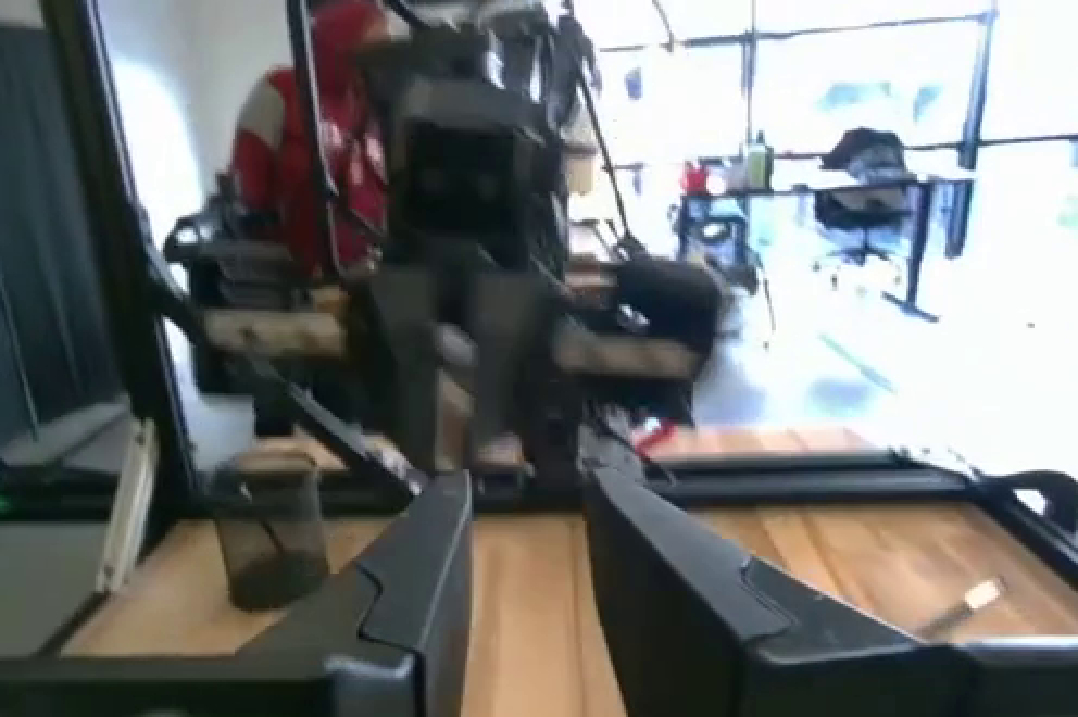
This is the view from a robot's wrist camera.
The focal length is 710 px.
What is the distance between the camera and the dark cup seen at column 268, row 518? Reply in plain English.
The dark cup seen at column 268, row 518 sits 0.529 metres from the camera.
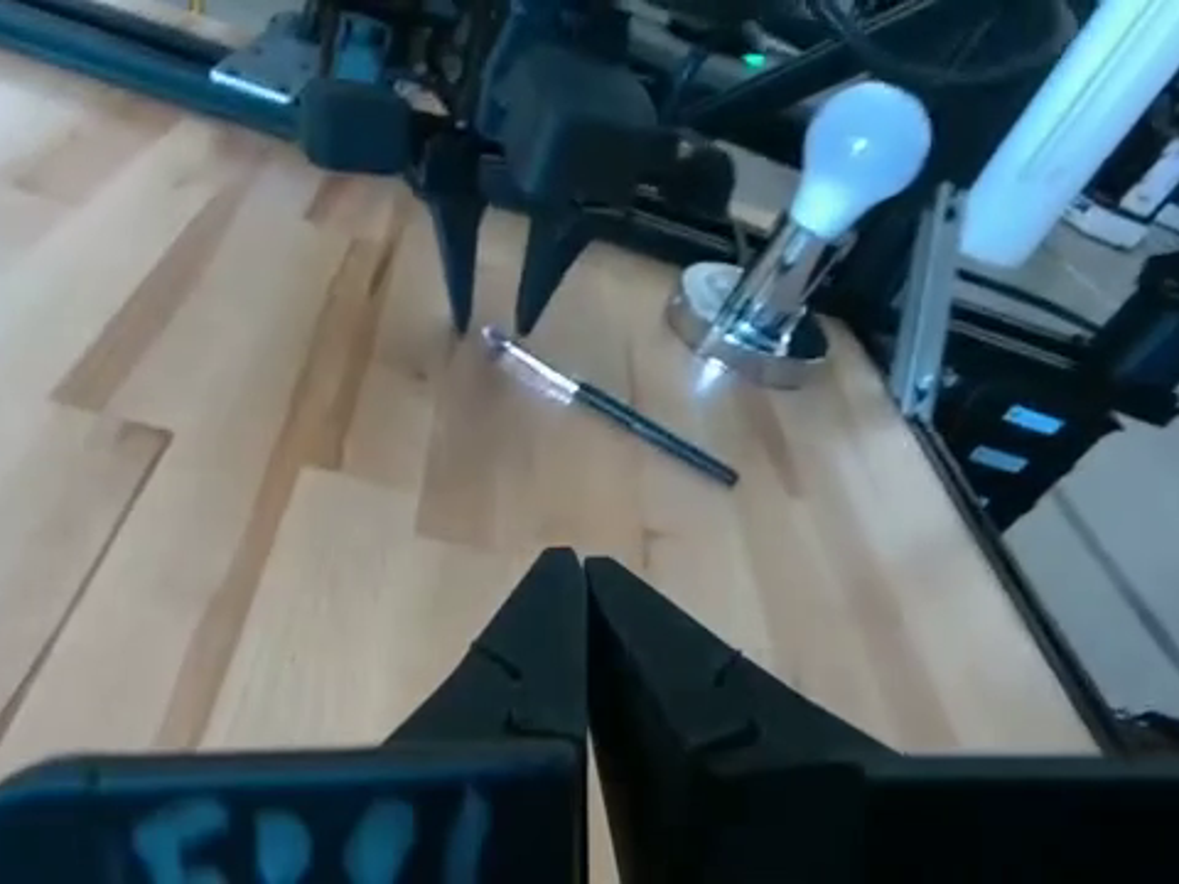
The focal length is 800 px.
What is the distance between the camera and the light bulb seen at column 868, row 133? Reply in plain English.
The light bulb seen at column 868, row 133 sits 0.382 metres from the camera.
